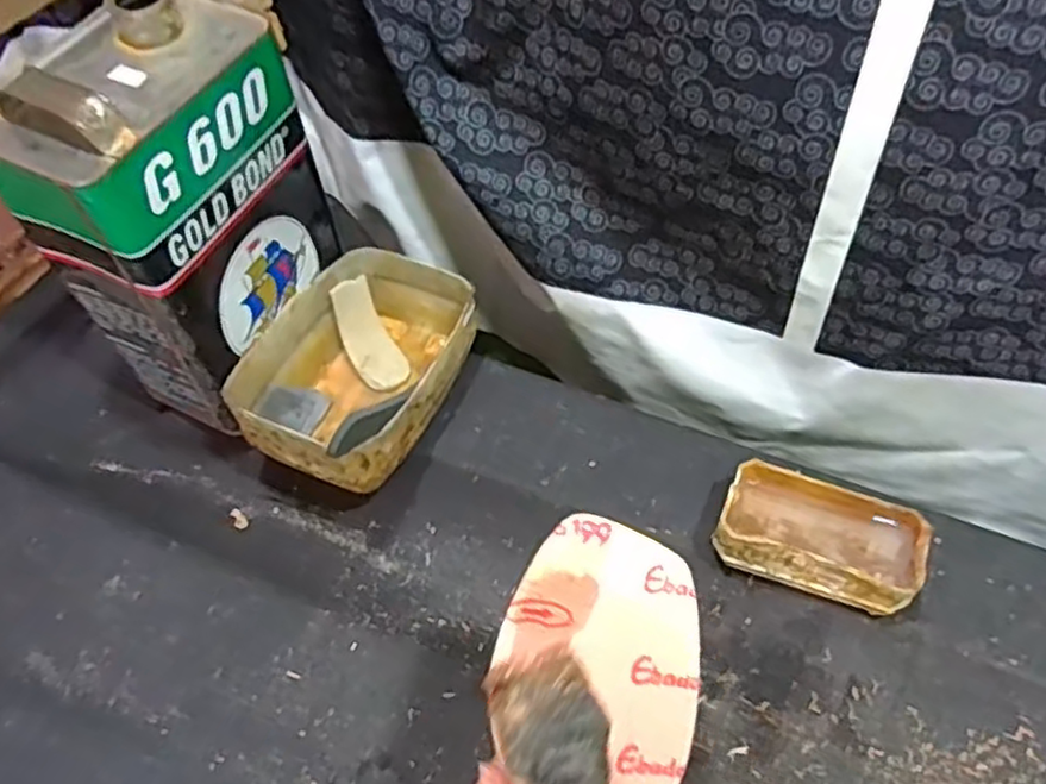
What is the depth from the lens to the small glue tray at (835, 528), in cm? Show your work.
Edges: (721, 508), (927, 576)
True span parallel to the image plane ~ 14.4 cm
Span in the image = sqrt((927 - 721)**2 + (576 - 508)**2) = 217 px
Focal length ~ 810 px
Distance from the camera = focal length * true span / span in the image = 810 * 14.4 / 217 = 53.8 cm
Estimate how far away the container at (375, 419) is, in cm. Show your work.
Edges: (423, 263), (288, 467)
True span parallel to the image plane ~ 18.1 cm
Span in the image = sqrt((423 - 288)**2 + (467 - 263)**2) = 245 px
Distance from the camera = focal length * true span / span in the image = 810 * 18.1 / 245 = 59.8 cm
